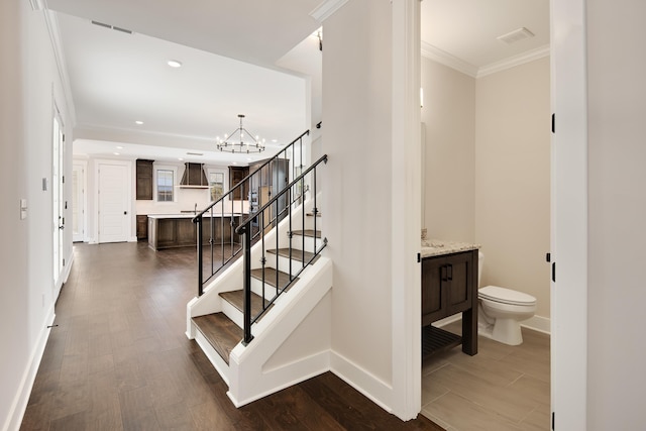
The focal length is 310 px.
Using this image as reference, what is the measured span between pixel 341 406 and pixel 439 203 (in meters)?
2.13

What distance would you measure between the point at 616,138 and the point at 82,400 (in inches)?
120

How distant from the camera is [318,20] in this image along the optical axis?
97.3 inches

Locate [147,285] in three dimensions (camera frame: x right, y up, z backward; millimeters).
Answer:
(-2640, -1050, -4664)

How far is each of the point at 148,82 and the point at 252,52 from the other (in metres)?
2.35

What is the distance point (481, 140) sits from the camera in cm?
349

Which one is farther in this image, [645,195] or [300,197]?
[300,197]

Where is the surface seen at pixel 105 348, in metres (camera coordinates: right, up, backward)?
(-1.86, -1.14, -2.64)

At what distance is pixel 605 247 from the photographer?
1.10 metres

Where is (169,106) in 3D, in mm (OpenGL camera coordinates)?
(-2739, 1940, -5504)

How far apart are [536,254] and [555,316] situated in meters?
2.31

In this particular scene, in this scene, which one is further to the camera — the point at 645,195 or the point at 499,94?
the point at 499,94

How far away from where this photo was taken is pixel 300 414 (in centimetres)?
184

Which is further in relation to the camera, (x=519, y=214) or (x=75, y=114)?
(x=75, y=114)

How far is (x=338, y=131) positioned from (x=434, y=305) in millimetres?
1470

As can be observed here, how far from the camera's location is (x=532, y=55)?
3037 millimetres

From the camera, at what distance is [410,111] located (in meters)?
1.78

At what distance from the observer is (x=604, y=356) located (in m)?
1.10

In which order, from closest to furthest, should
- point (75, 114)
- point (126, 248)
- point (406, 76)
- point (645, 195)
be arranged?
point (645, 195) → point (406, 76) → point (75, 114) → point (126, 248)

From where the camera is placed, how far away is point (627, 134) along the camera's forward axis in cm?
105

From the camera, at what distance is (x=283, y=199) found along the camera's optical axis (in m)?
8.84

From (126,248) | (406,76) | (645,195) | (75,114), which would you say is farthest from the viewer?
(126,248)

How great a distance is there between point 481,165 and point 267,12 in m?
2.68
